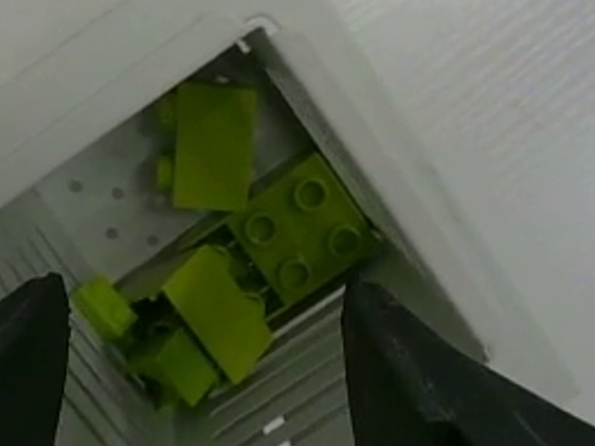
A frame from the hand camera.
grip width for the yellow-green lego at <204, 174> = 21 millimeters
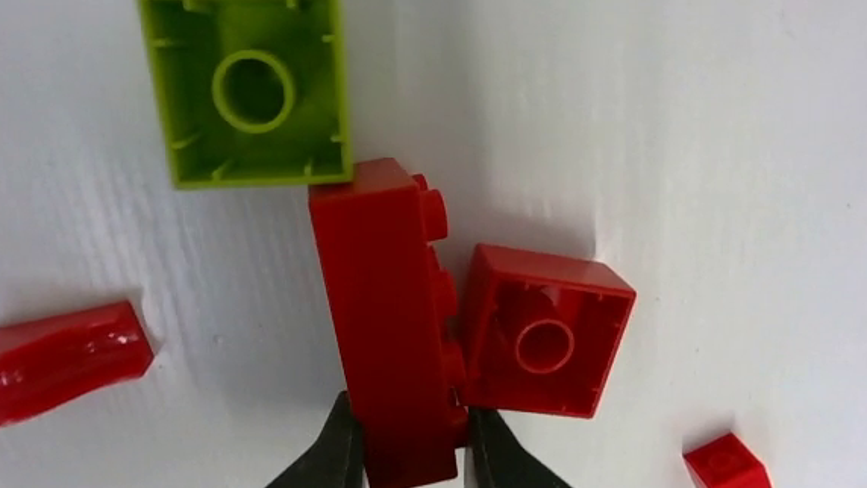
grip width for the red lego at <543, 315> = 34 millimeters
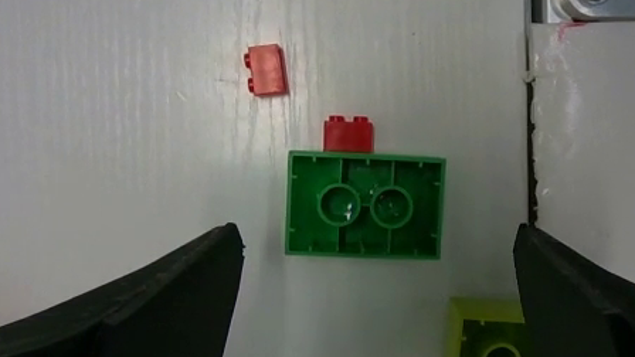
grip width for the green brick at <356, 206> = 31 millimeters
